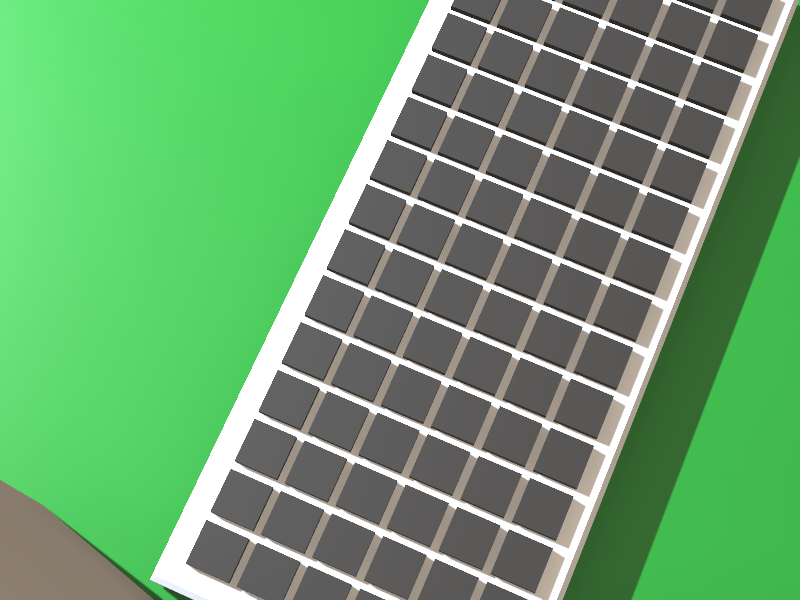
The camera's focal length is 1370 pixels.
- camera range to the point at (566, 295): 49 cm
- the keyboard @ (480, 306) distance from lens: 49 cm
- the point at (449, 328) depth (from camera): 48 cm
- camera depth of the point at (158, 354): 50 cm
